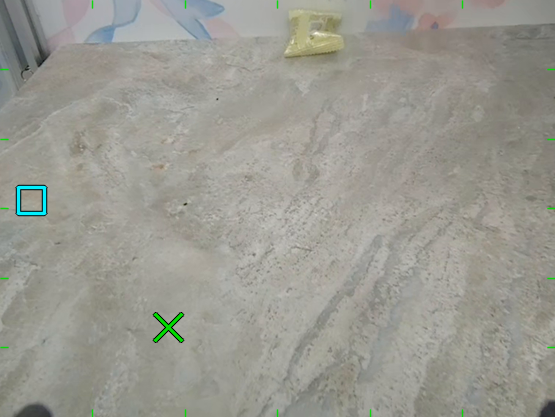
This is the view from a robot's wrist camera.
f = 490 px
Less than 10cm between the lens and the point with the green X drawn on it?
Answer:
no
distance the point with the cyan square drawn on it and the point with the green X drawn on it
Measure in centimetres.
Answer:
14.3cm
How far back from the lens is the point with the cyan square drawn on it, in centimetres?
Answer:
32.6cm
